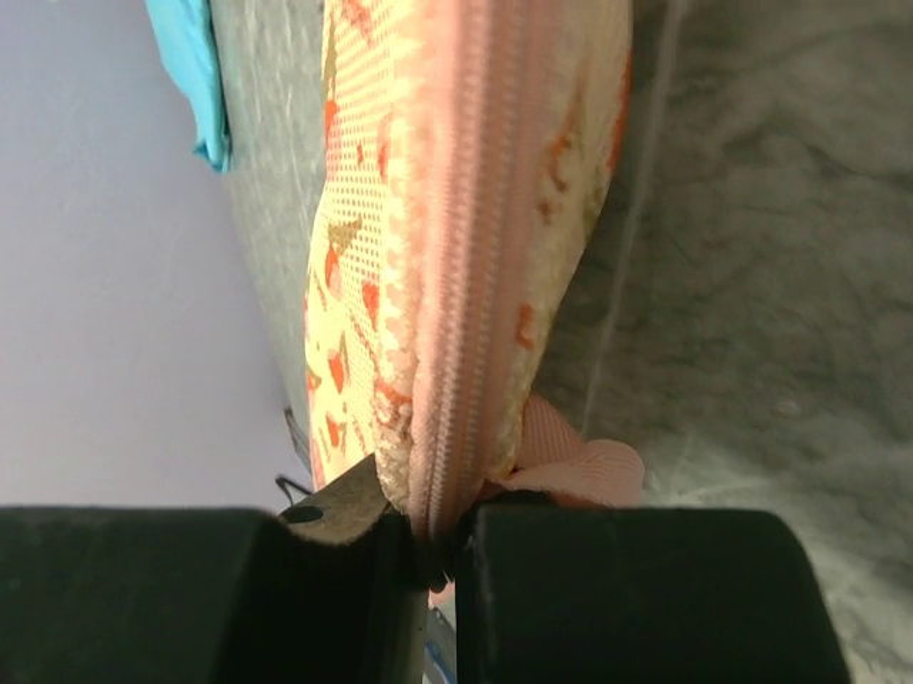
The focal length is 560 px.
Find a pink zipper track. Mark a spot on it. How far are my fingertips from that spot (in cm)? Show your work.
Where the fingertips would meet: at (447, 408), depth ~ 14.9 cm
Pink zipper track: at (492, 63), depth ~ 5.8 cm
Ahead = object depth - fingertip depth = 5.8 - 14.9 = -9.1 cm
Right of the fingertips ~ 0.8 cm
Down from the fingertips ~ -4.7 cm
Straight-line distance = sqrt(ahead**2 + right**2 + down**2) = sqrt((-9.1)**2 + 0.8**2 + (-4.7)**2) = 10.3 cm
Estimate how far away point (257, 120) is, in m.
0.43
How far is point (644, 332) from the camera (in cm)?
14.0
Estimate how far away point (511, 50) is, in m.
0.06
